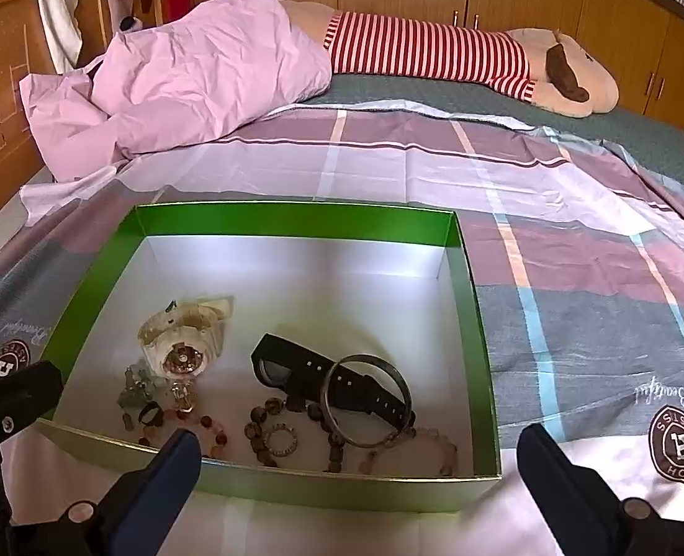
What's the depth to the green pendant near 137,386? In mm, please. It's roughly 244 millimeters from the lens.
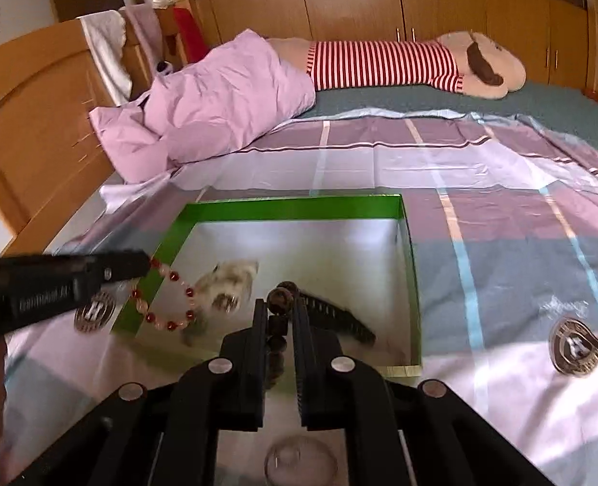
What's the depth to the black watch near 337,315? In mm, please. It's roughly 271 millimeters from the lens.
